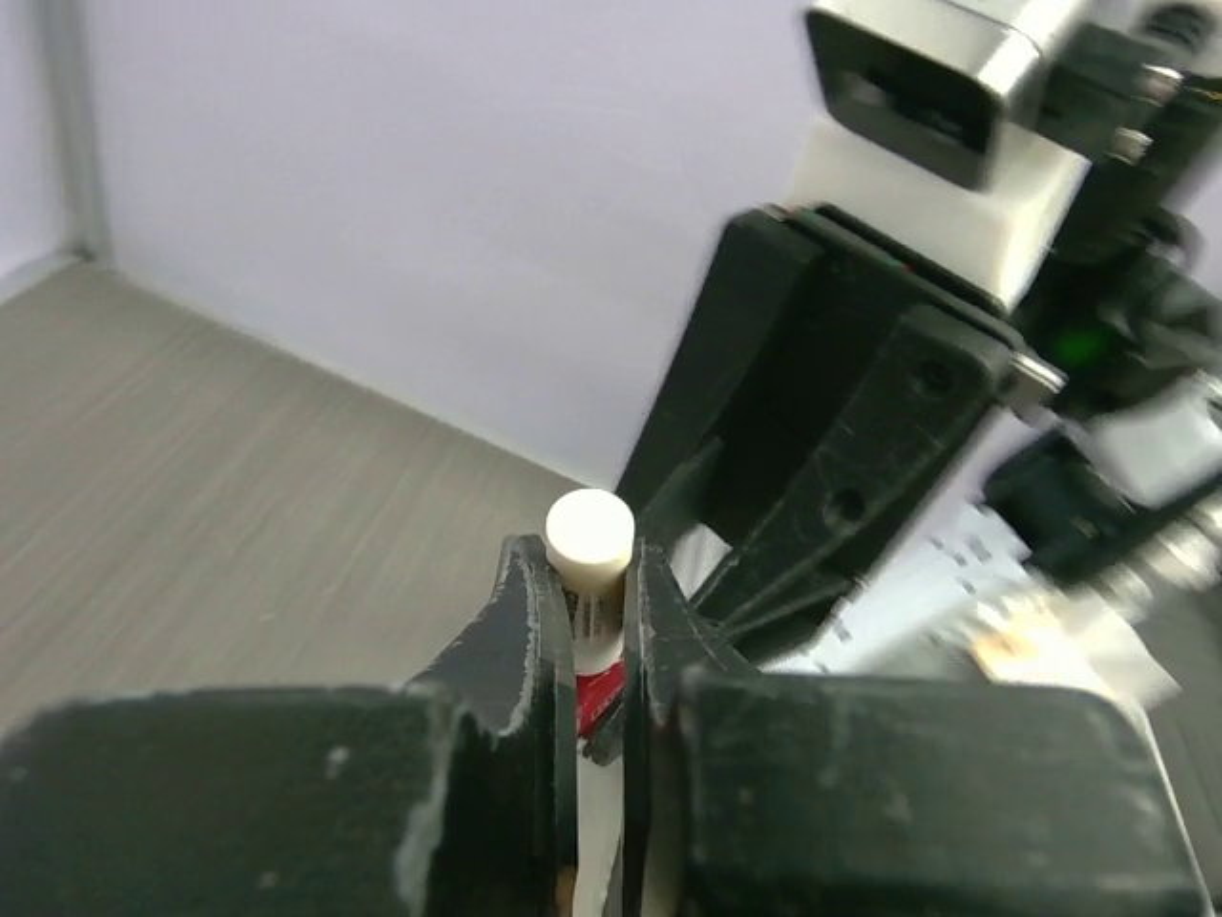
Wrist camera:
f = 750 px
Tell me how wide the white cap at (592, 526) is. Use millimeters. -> 14 mm
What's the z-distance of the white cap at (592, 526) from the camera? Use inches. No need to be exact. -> 5 in
